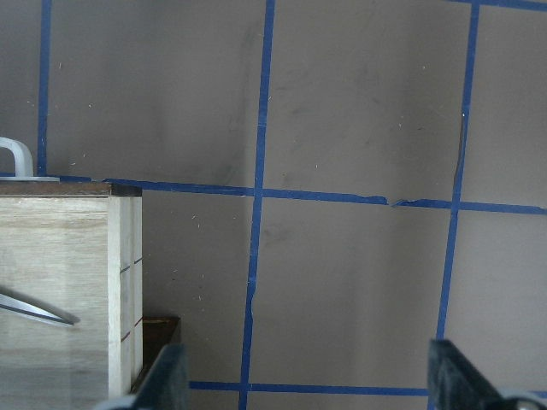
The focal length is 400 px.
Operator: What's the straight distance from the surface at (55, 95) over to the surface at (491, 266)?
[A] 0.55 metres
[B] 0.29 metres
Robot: A
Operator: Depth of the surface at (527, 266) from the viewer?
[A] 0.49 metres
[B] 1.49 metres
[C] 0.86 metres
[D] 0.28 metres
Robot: A
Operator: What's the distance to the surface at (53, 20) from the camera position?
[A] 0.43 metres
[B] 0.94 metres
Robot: A
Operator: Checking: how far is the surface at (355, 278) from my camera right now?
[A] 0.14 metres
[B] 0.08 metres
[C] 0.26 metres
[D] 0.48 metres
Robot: D
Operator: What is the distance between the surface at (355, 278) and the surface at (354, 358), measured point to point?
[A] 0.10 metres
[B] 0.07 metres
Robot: A
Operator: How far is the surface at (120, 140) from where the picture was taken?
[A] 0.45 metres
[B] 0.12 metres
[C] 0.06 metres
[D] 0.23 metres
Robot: A
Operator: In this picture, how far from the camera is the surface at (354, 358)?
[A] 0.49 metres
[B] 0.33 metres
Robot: A
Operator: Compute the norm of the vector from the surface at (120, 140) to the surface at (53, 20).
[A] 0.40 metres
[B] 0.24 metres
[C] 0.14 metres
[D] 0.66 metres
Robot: C
